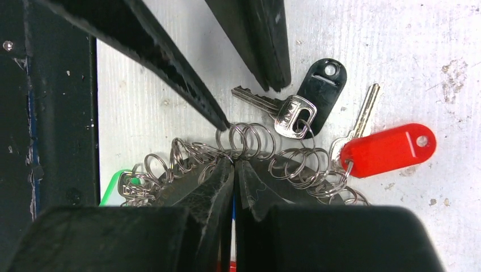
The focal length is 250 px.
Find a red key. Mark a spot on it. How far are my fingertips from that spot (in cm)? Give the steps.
Where the fingertips would meet: at (233, 165), depth ≈ 14.9 cm
Red key: at (398, 147), depth ≈ 13.1 cm
Ahead = object depth − fingertip depth = 13.1 − 14.9 = -1.8 cm
Right of the fingertips ≈ 8.8 cm
Down from the fingertips ≈ -1.2 cm
Straight-line distance = √(ahead² + right² + down²) = √((-1.8)² + 8.8² + (-1.2)²) = 9.1 cm
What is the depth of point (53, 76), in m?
0.19
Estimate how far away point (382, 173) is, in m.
0.14
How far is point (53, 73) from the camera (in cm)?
19.3
